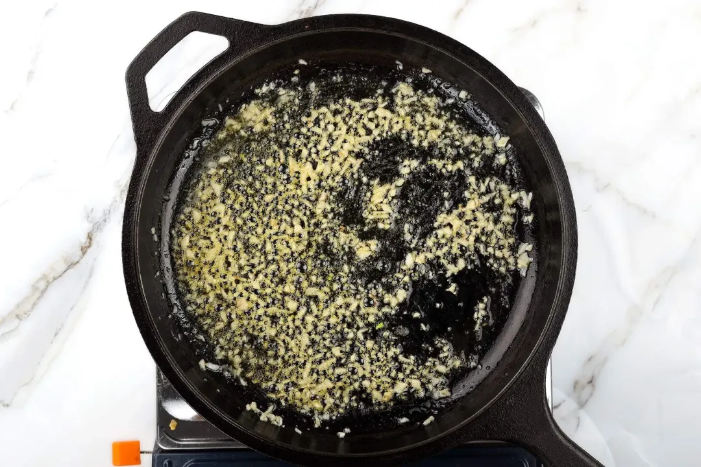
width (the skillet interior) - 287 millimetres
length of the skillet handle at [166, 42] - 87 millimetres
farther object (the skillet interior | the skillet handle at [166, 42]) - the skillet interior
